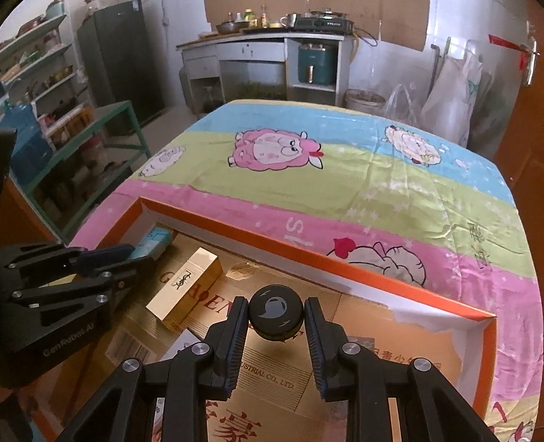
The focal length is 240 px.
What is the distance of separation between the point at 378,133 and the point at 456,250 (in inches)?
8.26

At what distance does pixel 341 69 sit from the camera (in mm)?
1163

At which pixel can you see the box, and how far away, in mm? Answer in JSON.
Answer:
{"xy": [320, 264], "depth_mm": 141}

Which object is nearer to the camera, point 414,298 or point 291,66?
point 414,298

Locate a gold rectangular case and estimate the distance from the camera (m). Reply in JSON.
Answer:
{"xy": [186, 289], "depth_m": 0.141}

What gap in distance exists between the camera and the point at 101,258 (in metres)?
0.143

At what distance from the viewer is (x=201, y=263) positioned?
0.507ft

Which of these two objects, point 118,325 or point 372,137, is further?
point 372,137

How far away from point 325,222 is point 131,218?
0.565 feet

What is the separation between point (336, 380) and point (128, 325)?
0.494ft

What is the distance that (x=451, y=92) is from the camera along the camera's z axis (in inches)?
29.88

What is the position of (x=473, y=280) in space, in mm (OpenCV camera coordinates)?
(176, 47, 145)

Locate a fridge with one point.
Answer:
(123,57)

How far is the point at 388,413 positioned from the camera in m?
0.039

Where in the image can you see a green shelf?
[79, 141]

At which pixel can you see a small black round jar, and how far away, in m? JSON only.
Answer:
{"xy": [277, 312], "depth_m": 0.113}

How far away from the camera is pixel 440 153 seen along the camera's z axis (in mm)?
278

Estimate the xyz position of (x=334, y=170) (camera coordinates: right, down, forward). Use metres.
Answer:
(0.067, -0.056, 0.247)

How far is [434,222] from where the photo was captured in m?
0.190

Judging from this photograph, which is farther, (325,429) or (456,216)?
(456,216)

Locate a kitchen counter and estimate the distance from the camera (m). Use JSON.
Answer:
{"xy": [263, 42], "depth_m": 1.141}

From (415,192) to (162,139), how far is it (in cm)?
202.5

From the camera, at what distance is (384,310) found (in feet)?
0.449
